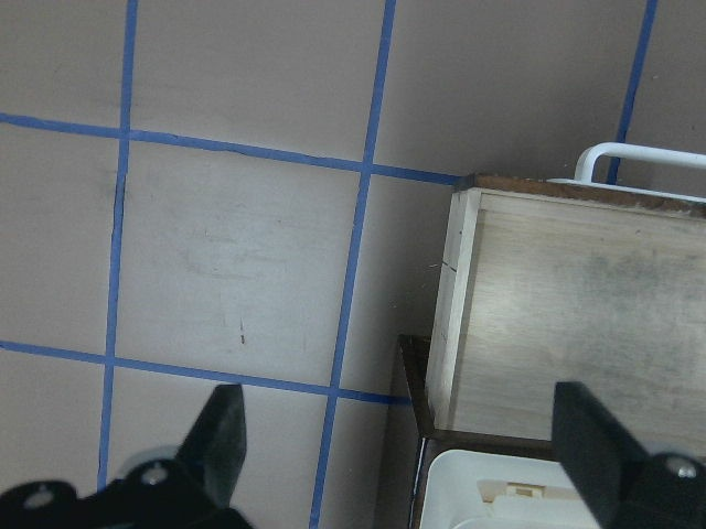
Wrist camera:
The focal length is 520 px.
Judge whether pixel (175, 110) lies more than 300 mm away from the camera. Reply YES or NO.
YES
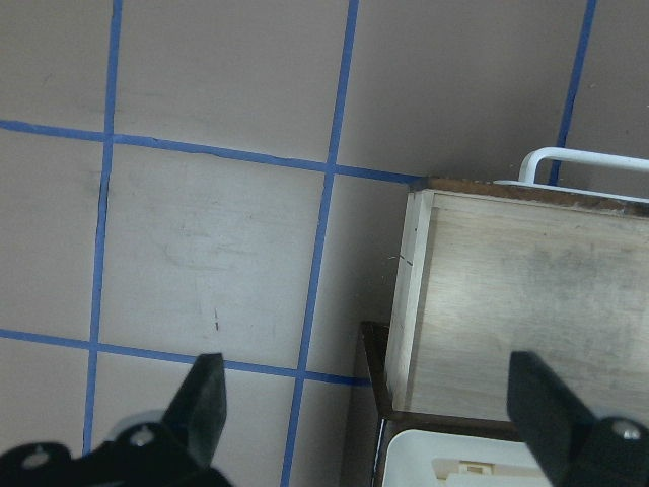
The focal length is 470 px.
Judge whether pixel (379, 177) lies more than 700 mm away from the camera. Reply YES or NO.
NO
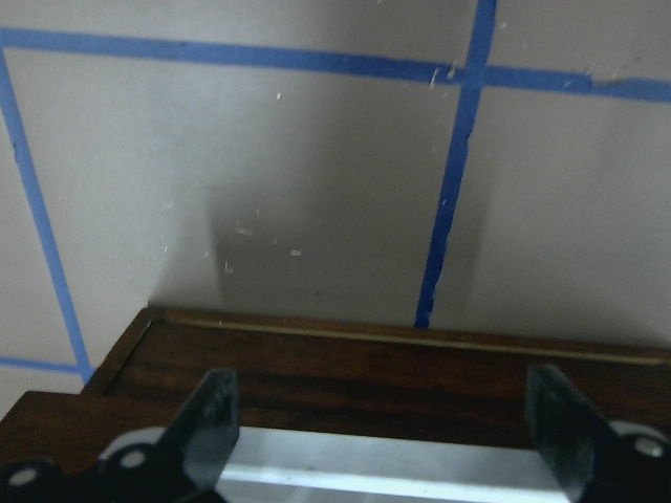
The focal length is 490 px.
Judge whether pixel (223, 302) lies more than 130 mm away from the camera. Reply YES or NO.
YES
